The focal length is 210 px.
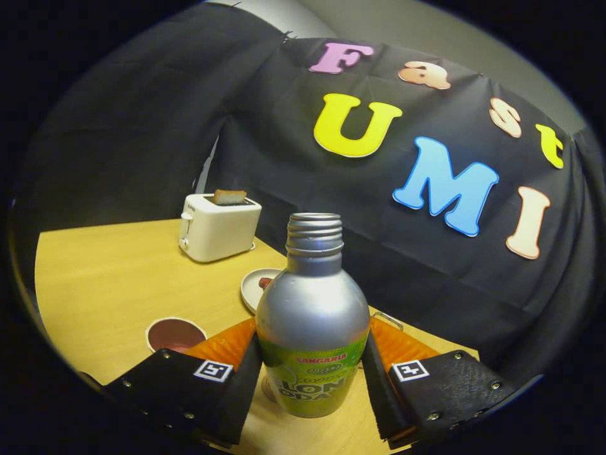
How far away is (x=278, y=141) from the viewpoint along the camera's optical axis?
80.8 centimetres

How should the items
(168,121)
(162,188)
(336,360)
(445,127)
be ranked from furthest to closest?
(162,188), (168,121), (445,127), (336,360)

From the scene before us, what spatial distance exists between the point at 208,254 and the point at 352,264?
461mm

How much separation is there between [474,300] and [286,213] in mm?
792

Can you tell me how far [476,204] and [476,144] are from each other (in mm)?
257

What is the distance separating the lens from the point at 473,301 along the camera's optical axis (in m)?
0.48

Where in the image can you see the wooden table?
[108, 278]

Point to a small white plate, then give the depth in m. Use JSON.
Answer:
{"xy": [255, 287], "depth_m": 0.448}

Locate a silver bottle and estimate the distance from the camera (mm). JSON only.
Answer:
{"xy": [312, 303], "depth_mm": 90}

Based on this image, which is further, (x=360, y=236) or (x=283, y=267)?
(x=360, y=236)

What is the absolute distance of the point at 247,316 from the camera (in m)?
0.35

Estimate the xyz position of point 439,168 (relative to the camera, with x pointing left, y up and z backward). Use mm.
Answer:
(-441, 230, -548)

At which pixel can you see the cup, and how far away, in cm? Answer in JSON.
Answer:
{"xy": [175, 333], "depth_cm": 20.2}

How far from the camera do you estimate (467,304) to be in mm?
489

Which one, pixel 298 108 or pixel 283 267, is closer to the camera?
pixel 283 267

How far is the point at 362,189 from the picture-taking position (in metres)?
0.67

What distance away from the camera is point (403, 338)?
9.4 cm

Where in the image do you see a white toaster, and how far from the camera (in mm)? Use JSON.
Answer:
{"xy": [219, 227], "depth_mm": 494}

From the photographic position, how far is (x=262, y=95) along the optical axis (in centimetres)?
83.7

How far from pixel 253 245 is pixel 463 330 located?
2.747 feet

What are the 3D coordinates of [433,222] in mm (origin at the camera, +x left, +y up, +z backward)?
(-413, 24, -562)

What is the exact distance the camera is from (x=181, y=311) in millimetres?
303
